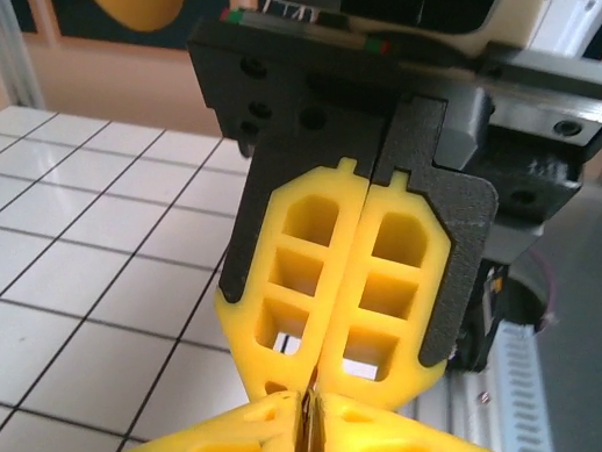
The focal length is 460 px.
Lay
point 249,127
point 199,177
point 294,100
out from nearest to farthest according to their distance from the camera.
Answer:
point 294,100 < point 249,127 < point 199,177

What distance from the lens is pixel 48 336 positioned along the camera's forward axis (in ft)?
1.419

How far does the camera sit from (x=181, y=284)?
0.495 meters

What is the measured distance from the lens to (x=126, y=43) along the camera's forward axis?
30.42 inches

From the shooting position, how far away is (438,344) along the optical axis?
0.093 metres

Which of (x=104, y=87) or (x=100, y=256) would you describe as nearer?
(x=100, y=256)

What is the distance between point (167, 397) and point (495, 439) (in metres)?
0.277

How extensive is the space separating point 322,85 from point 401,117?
20 millimetres

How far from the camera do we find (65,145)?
71.5cm

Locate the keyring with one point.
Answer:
(308, 428)

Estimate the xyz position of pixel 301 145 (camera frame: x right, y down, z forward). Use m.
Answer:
(0.000, -0.018, 0.102)

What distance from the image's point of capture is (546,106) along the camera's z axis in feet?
0.345

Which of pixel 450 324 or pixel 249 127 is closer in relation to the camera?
pixel 450 324

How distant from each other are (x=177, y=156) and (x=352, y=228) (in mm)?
649

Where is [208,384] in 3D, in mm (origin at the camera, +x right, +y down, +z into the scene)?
(-82, 140, 401)

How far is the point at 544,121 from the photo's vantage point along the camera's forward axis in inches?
4.27

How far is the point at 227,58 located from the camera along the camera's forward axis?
109mm

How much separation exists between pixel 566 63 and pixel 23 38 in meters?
0.935
